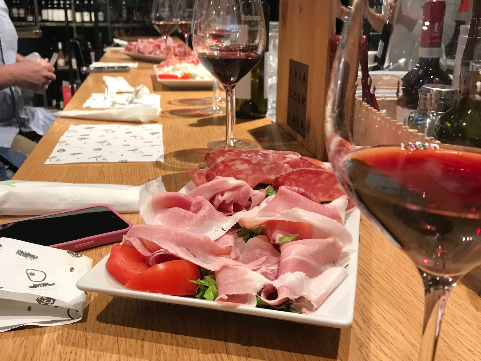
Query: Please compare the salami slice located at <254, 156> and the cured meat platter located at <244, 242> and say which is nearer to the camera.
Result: the cured meat platter
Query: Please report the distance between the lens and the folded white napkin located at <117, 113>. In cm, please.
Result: 124 centimetres
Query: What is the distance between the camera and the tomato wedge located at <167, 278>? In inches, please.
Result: 23 inches
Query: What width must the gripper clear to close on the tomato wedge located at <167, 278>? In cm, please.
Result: 3 centimetres
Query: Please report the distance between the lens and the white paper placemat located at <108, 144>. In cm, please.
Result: 107 centimetres
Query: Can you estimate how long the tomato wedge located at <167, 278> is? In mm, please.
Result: 67 millimetres
